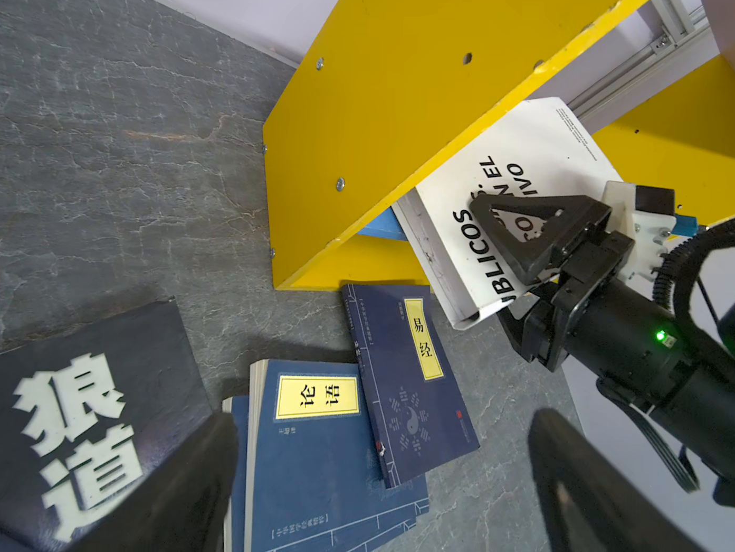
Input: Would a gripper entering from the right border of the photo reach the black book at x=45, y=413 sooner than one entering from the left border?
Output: no
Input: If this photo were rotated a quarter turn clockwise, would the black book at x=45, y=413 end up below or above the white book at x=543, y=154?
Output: above
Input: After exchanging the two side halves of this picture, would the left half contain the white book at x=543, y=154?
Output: yes
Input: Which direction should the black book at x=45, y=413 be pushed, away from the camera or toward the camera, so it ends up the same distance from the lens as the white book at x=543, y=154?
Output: away from the camera
